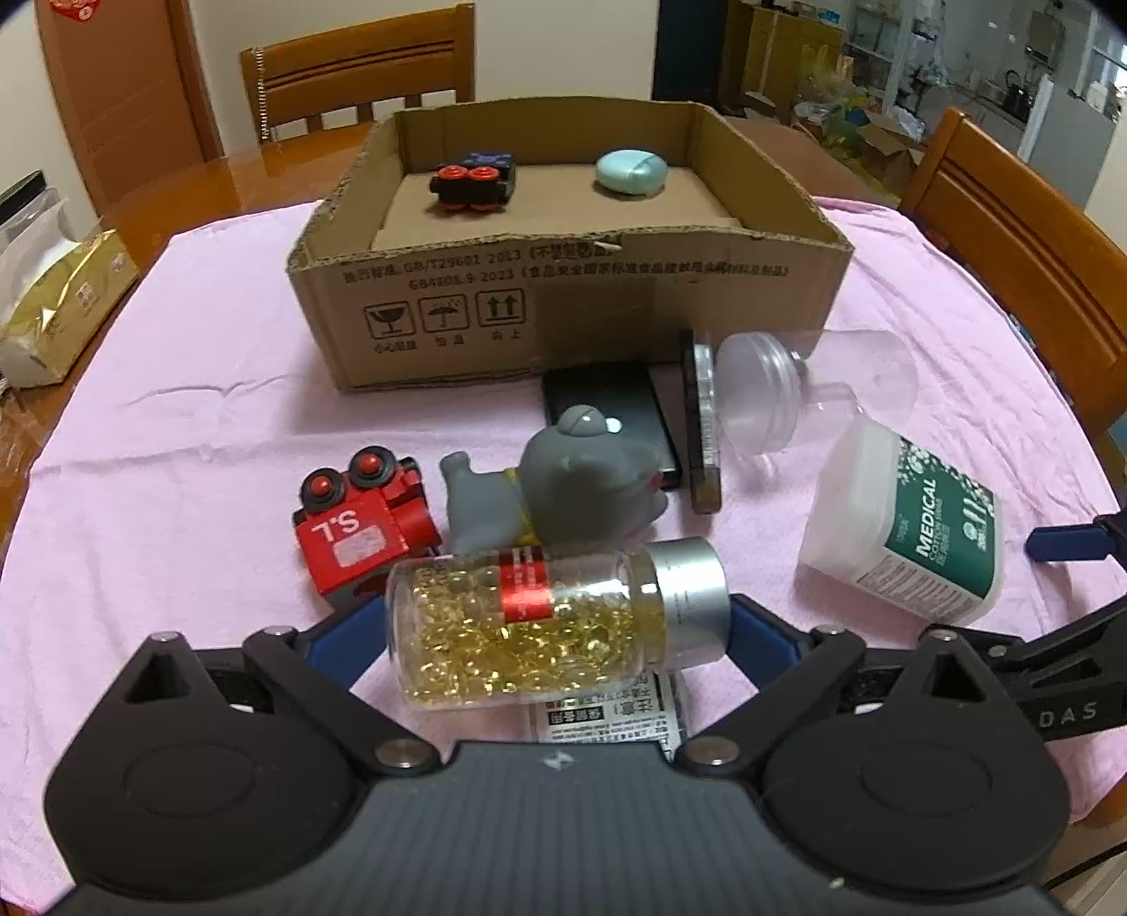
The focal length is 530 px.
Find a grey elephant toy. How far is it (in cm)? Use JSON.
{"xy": [581, 485], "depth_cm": 16.0}
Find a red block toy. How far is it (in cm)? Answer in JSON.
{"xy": [361, 520], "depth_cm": 17.5}
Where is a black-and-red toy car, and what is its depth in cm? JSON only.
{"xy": [479, 182], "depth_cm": 30.1}
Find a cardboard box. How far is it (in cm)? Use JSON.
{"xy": [408, 291], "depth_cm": 20.0}
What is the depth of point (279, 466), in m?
0.220
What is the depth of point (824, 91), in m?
2.471
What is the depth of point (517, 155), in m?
0.370
